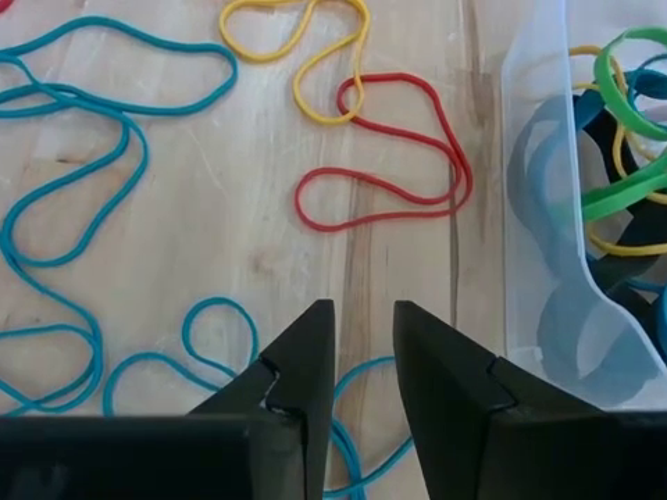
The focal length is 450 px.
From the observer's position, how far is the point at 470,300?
0.183m

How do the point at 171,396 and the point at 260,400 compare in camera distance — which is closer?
the point at 260,400

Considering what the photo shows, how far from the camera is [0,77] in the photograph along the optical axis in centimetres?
19.0

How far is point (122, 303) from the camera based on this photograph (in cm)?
16.6

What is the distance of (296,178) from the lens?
19.2 cm

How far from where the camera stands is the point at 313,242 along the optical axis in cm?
18.3

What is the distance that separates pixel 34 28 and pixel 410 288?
201 millimetres

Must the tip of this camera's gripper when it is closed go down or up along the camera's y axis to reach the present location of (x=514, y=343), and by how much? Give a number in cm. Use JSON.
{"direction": "down", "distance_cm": 1.9}

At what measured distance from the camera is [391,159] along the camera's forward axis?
0.200 meters

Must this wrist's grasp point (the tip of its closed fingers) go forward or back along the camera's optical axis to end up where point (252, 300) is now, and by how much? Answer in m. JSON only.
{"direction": "forward", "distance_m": 0.063}

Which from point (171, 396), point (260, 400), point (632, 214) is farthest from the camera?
point (632, 214)

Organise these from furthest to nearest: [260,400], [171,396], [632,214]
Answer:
[632,214], [171,396], [260,400]

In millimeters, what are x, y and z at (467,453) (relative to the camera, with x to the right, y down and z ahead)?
(20, 31, 69)

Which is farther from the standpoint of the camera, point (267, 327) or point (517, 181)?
point (517, 181)

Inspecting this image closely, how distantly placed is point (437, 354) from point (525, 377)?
1.5cm

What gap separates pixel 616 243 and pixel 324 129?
0.127 meters

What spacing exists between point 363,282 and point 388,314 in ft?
0.052

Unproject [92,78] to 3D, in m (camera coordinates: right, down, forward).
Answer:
(-0.105, -0.075, 0.195)

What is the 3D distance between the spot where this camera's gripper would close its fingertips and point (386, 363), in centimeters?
6.7

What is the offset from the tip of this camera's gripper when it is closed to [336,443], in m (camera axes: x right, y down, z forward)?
(-0.009, 0.050, 0.049)

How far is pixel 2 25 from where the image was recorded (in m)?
0.198

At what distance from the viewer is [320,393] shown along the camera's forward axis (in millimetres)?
67

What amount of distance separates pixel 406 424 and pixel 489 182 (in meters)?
0.110

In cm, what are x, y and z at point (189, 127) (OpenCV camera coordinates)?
(-6.2, -5.3, 19.3)

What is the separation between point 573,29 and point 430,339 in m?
0.234

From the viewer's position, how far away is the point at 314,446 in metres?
0.063

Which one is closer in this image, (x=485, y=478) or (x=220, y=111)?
(x=485, y=478)
